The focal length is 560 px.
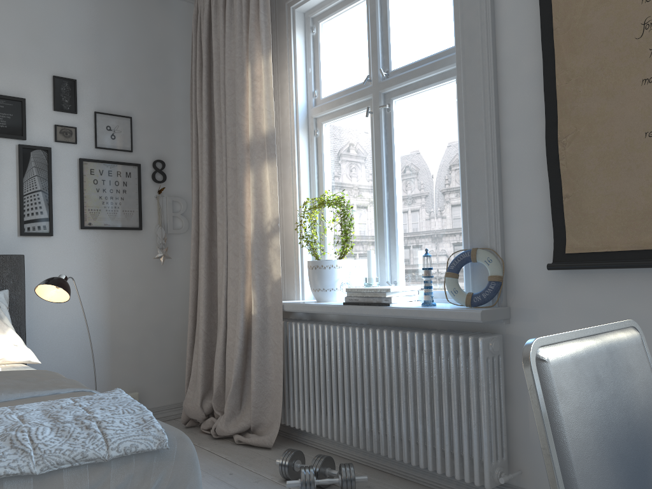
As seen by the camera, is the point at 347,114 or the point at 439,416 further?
the point at 347,114

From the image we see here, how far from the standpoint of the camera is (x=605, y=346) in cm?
98

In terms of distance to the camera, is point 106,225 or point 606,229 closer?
point 606,229

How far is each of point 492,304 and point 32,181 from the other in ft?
8.34

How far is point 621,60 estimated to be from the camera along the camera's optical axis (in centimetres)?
175

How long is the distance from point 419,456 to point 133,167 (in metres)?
2.41

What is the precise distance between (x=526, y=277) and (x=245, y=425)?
170 centimetres

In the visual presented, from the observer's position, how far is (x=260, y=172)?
2959 mm

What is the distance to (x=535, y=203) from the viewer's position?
202 cm

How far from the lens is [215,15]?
3.31m

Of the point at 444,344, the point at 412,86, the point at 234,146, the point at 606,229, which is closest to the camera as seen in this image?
the point at 606,229

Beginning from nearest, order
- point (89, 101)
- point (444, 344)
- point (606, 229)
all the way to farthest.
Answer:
point (606, 229)
point (444, 344)
point (89, 101)

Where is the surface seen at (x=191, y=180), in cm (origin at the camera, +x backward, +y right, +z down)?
(-347, -82, -46)

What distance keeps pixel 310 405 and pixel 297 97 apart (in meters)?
1.64

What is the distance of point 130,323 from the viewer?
3.46 metres

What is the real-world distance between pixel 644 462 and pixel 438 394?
125 cm

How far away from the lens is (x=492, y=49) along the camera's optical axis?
2.12m

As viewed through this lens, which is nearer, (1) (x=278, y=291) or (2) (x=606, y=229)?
(2) (x=606, y=229)

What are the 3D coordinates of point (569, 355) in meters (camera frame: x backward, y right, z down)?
(-0.90, 0.39, 0.16)

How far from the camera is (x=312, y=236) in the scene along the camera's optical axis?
3.01 meters

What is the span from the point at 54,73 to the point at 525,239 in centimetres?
276

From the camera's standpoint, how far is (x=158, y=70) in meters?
3.65

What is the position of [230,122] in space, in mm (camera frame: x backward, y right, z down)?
(-3130, -531, -733)
